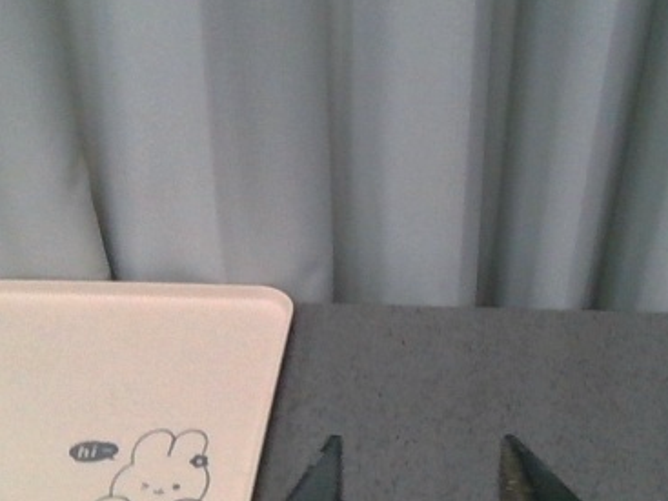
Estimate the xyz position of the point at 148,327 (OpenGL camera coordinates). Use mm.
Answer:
(-150, -62, -589)

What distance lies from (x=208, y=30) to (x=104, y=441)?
0.929 feet

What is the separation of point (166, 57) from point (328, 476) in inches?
18.43

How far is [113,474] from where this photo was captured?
453 mm

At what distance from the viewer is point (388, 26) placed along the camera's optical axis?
20.11 inches

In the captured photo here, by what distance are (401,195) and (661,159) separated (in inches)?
8.06

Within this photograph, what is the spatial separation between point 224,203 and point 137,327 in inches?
4.95

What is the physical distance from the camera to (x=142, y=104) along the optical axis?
53.8cm

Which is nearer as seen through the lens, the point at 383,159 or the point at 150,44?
the point at 150,44

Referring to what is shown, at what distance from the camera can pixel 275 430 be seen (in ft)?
1.591

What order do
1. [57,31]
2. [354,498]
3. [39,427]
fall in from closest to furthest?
[354,498] → [39,427] → [57,31]

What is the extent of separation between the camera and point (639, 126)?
1.848 ft

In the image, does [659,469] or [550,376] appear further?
[550,376]

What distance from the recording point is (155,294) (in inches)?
24.45

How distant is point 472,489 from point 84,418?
0.267 metres

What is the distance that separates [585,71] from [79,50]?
364 mm

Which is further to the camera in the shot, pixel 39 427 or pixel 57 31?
pixel 57 31

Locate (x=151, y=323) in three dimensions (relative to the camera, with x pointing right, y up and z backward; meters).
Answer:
(-0.149, -0.060, -0.594)

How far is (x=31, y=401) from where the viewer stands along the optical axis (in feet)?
1.692

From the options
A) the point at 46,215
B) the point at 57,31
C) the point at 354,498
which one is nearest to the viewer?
the point at 354,498

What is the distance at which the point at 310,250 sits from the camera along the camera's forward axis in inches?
23.61

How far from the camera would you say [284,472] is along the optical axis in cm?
45.2

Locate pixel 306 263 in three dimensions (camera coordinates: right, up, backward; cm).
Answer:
(-2.2, -1.1, -60.5)
